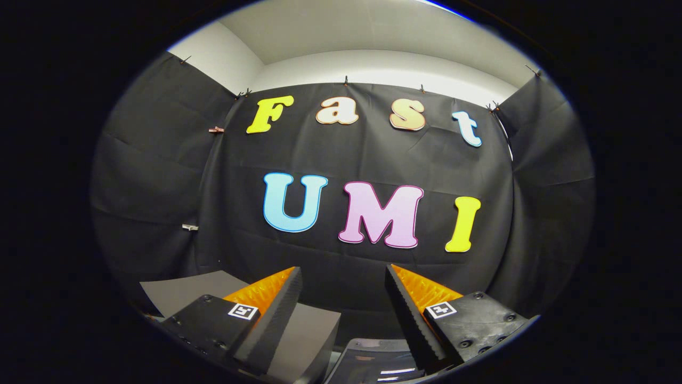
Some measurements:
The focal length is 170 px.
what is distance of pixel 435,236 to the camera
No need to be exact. 70 centimetres
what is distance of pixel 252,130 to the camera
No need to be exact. 85 centimetres
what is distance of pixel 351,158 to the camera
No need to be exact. 79 centimetres
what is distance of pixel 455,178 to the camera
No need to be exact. 73 centimetres
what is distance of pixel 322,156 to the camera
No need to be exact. 80 centimetres
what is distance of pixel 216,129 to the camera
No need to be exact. 81 centimetres
